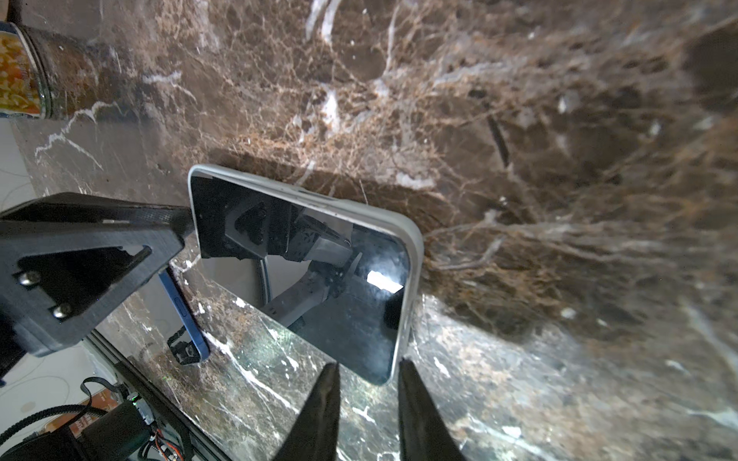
Tell me the sideways distance I'd have to cover to line up with the slim grey phone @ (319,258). Answer in millimetres. Positive means right. -> -22
How far does the TCP still need to travel forward to reach the level of the slim grey phone (millimetres)? -> 42
The slim grey phone relative to the end effector axis, up/down, as seen from the wrist camera (millimetres)? Use signs: + is up. -> 21
